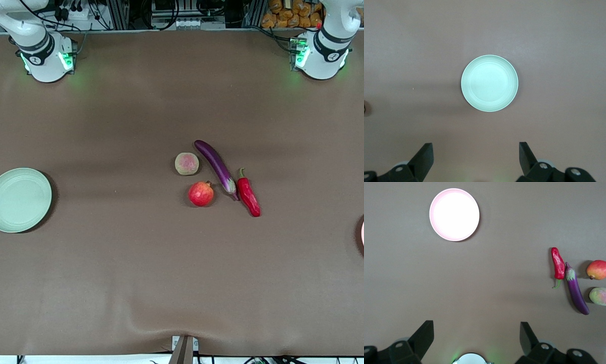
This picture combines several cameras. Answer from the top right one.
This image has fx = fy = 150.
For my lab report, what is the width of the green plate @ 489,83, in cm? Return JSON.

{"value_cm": 22.7}

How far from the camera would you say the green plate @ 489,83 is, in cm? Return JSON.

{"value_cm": 59.0}

